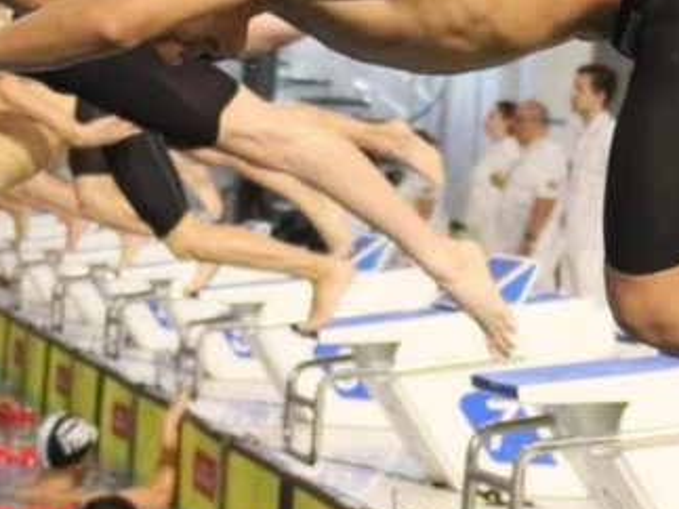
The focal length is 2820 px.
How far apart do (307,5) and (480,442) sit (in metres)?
2.00

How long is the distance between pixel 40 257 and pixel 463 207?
4.95 metres

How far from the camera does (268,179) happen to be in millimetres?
8306

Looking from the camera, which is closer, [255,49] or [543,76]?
[255,49]

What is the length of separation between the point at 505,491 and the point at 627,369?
3.29 feet

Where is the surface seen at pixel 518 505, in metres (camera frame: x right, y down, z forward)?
(0.37, 0.52, 5.84)

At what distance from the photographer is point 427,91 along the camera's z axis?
2152 centimetres

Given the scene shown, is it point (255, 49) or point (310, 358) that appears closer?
point (255, 49)

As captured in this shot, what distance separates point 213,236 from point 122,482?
1.26 m

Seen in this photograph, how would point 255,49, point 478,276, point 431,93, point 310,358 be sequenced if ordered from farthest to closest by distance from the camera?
1. point 431,93
2. point 310,358
3. point 478,276
4. point 255,49

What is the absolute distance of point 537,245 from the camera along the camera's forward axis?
41.4ft

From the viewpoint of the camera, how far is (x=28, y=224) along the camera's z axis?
1697 centimetres

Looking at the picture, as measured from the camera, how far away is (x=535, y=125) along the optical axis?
527 inches

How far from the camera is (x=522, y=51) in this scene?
418 cm

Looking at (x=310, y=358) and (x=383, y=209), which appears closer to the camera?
(x=383, y=209)

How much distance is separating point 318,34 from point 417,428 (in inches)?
135

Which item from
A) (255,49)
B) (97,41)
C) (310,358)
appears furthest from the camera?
(310,358)

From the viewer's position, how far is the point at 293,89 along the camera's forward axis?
22227 millimetres

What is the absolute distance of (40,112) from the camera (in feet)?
31.3

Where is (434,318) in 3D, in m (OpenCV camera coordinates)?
(0.26, 0.18, 7.73)

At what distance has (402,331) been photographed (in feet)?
25.0

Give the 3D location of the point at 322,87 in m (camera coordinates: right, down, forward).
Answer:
(-0.13, -1.32, 22.22)

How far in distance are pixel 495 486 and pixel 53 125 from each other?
3.43 m
